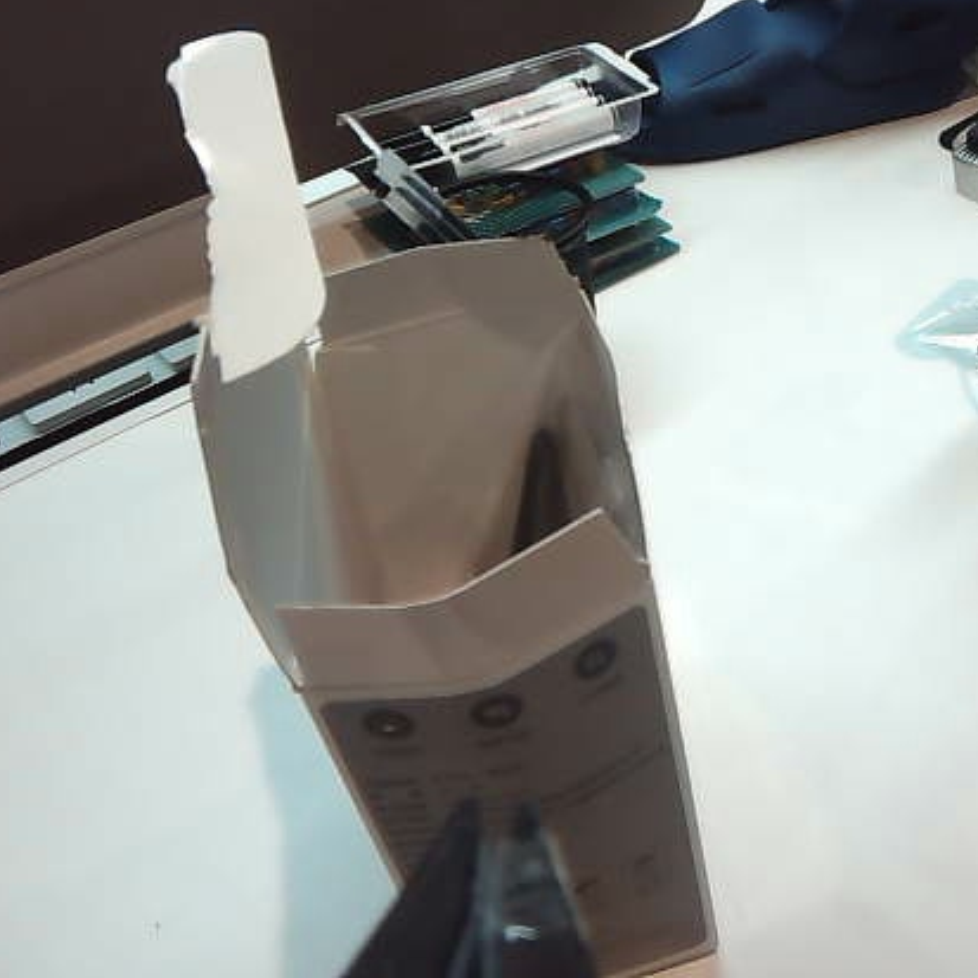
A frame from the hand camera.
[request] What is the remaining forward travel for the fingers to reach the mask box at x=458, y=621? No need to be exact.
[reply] 0.10 m
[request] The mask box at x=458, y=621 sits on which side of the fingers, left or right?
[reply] left
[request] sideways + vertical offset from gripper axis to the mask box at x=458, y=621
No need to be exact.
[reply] 0.02 m left, 0.06 m down
